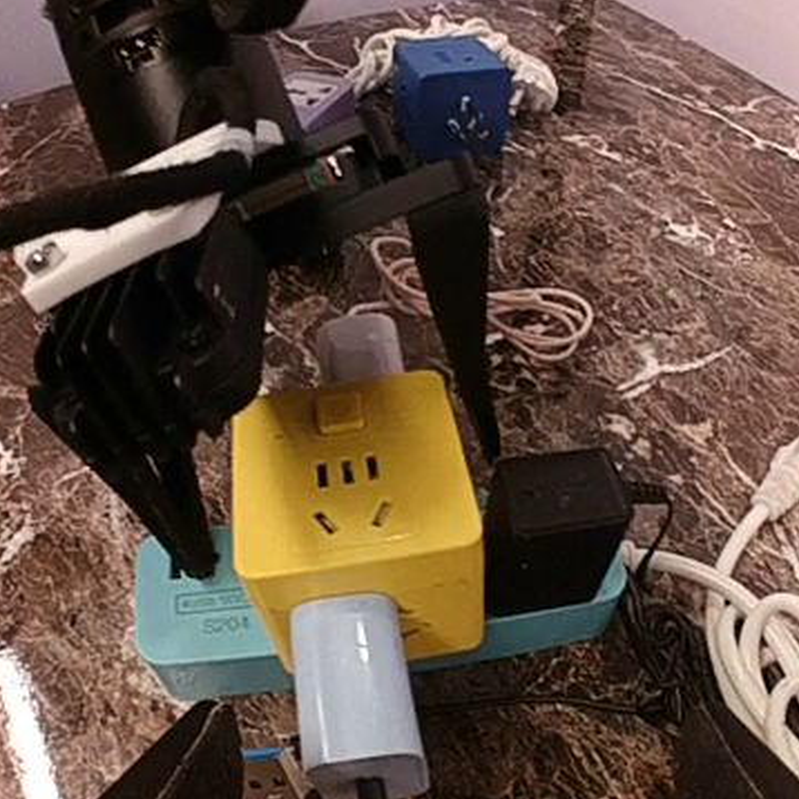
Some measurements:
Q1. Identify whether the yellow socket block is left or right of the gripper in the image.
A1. left

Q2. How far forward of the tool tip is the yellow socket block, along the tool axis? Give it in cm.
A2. 8.7

